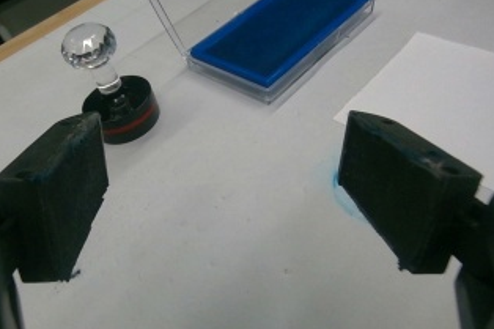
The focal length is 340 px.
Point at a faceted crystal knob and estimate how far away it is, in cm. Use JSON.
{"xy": [88, 41], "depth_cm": 20.9}
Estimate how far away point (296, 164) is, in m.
0.20
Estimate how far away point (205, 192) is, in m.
0.20
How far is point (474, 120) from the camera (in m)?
0.19
